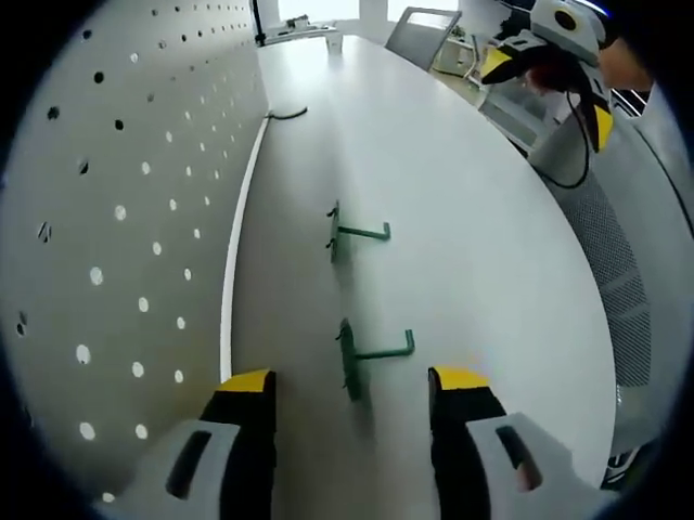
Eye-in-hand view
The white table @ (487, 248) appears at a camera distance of 160 mm.
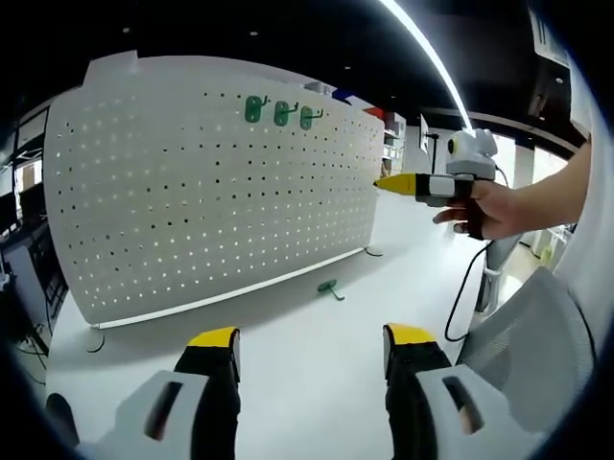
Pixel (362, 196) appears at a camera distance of 499 mm.
